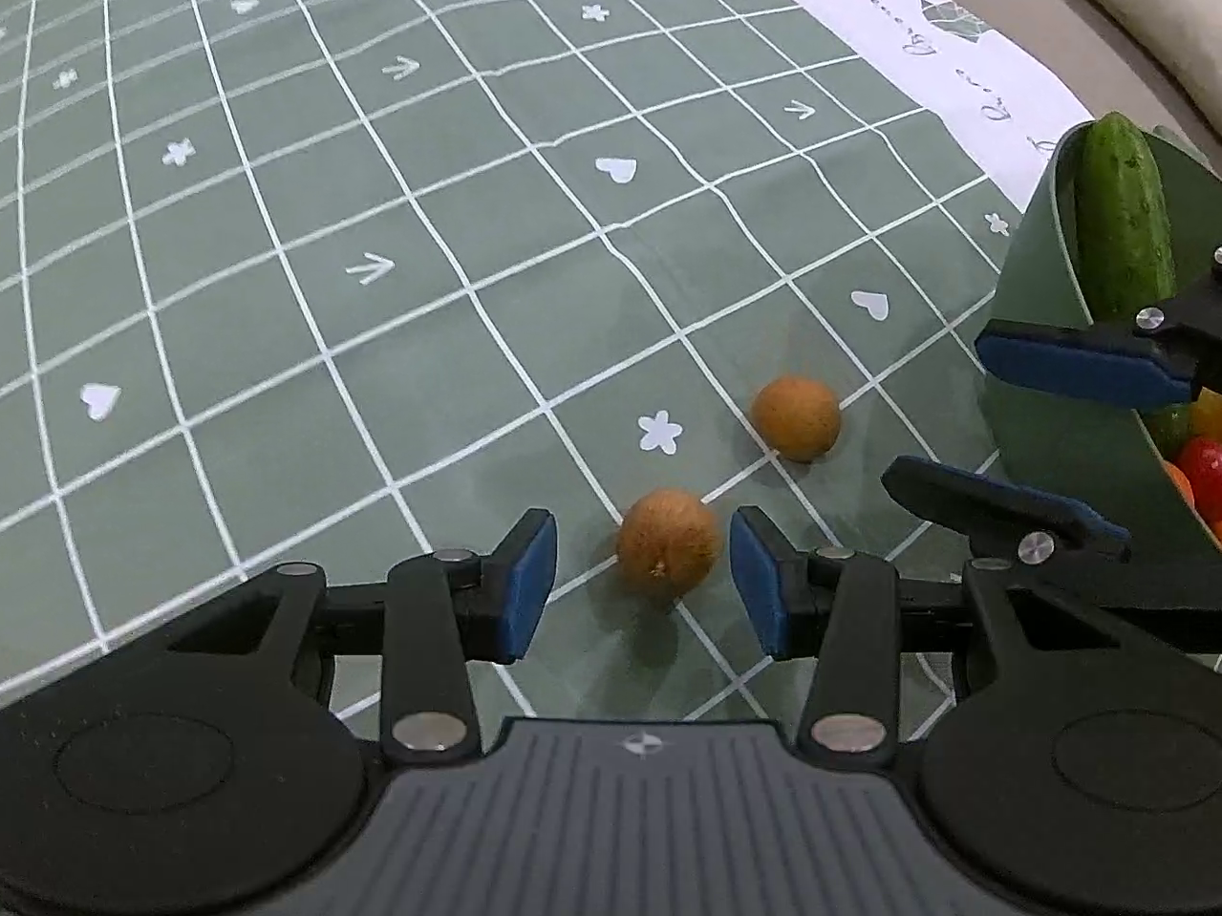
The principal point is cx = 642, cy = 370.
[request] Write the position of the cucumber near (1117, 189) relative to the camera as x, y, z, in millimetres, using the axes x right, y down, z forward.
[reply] (161, -56, 198)
